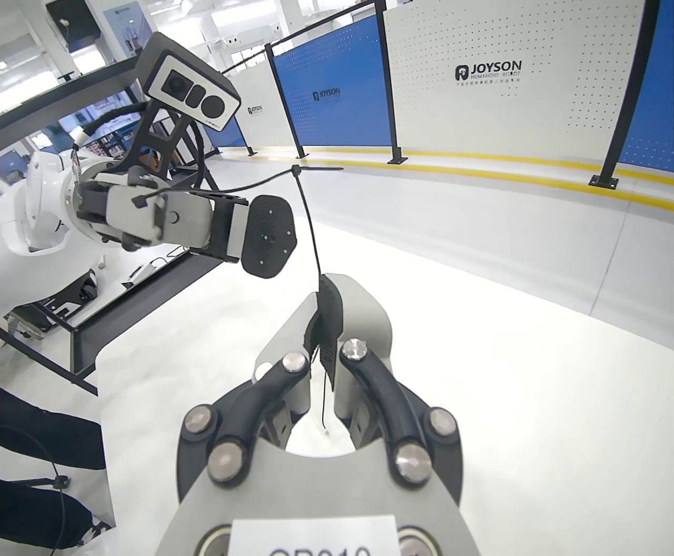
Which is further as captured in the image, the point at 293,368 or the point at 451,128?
the point at 451,128

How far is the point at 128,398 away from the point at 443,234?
1.240 metres

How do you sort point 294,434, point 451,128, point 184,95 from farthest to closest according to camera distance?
point 451,128 → point 294,434 → point 184,95

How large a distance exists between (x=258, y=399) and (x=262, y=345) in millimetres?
374

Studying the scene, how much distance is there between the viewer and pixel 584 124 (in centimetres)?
91.7

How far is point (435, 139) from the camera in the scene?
1.274 metres

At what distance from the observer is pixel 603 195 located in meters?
1.153

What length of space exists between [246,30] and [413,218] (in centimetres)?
269.0

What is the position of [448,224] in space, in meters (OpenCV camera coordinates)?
(0.570, -0.185, 1.241)

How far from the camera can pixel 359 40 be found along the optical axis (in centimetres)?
114.0

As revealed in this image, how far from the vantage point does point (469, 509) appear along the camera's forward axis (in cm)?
21.0

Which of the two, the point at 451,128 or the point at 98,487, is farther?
the point at 451,128

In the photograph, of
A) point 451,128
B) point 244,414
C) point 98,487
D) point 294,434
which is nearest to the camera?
point 244,414

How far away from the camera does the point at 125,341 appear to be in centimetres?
47.1

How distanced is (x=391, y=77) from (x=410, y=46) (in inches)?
5.71

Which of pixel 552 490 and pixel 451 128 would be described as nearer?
pixel 552 490

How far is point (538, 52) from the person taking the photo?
2.796 ft

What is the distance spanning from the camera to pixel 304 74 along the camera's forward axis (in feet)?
4.524

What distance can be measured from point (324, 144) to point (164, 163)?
1533 millimetres

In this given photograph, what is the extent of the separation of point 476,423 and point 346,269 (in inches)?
12.21

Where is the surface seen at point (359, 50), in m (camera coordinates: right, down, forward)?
(0.132, -0.990, 1.166)

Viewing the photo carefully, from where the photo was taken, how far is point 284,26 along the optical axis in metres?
2.503

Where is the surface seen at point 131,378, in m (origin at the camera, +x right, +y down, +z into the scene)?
(-0.328, 0.192, 0.401)
